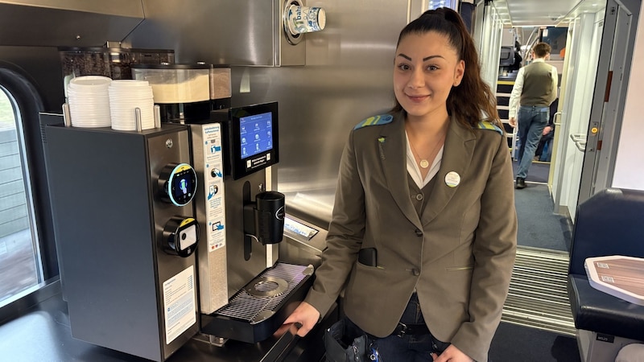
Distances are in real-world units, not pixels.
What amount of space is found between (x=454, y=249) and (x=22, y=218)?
1.27 meters

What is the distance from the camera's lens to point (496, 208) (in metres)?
1.13

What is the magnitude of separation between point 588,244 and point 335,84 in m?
1.51

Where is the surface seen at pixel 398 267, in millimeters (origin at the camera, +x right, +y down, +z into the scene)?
(189, 215, 1185)

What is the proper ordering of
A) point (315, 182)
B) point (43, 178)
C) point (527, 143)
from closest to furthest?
1. point (43, 178)
2. point (315, 182)
3. point (527, 143)

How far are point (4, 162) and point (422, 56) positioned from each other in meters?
1.20

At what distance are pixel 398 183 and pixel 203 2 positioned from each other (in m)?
0.77

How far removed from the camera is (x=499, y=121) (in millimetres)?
1224

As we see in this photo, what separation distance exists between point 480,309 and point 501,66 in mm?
8029

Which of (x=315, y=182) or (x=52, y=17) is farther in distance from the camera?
(x=315, y=182)

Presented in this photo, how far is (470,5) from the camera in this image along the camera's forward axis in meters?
2.38

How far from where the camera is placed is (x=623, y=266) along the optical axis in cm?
203

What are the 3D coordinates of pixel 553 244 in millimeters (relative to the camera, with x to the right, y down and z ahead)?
(2039, 557, 4207)

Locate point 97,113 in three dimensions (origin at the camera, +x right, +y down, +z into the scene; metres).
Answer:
(-0.47, -0.14, 1.01)

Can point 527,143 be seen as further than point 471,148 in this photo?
Yes

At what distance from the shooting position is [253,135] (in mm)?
1204

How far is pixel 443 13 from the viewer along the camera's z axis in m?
1.15

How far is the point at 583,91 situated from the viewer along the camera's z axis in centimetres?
438

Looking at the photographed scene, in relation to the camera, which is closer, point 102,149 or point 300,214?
point 102,149

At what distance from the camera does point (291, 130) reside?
5.65 feet

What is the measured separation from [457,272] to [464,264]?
0.09 ft

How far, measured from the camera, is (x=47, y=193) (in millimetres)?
1476

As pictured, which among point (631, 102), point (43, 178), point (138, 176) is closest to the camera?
point (138, 176)
